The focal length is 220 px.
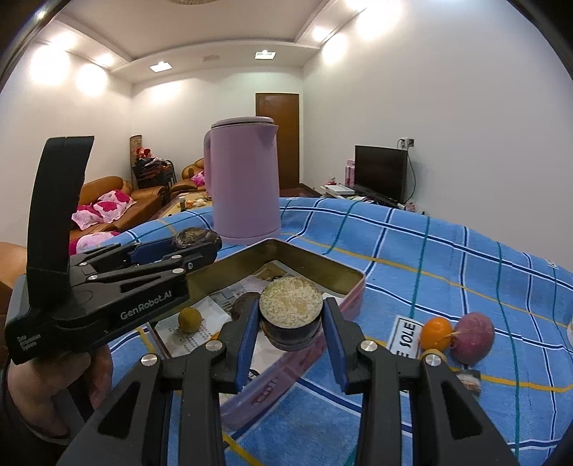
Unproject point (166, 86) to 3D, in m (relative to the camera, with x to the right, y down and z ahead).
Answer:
(-2.418, -3.166, 2.963)

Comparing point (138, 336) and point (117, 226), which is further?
point (117, 226)

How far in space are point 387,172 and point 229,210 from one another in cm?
170.9

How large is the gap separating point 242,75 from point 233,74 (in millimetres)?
175

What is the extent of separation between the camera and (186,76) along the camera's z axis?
9.807ft

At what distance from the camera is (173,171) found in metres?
3.498

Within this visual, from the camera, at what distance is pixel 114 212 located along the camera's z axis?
181.8cm

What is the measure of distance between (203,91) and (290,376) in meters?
4.681

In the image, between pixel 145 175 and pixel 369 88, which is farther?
pixel 145 175

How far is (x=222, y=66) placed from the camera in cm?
308.5

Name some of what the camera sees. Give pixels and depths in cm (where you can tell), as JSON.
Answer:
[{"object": "metal tin", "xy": [353, 283]}, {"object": "purple fruit", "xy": [473, 337]}, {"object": "orange", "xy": [435, 333], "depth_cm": 16.0}]

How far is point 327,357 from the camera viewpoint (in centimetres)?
18.3

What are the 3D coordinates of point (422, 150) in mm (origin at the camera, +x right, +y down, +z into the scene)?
(1048, -759, 1374)

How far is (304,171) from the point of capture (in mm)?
4220

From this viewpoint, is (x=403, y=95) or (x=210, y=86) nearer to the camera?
(x=403, y=95)

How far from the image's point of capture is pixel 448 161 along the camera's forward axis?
3.792 ft

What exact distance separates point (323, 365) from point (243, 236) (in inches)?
10.94

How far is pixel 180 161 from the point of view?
3.686m
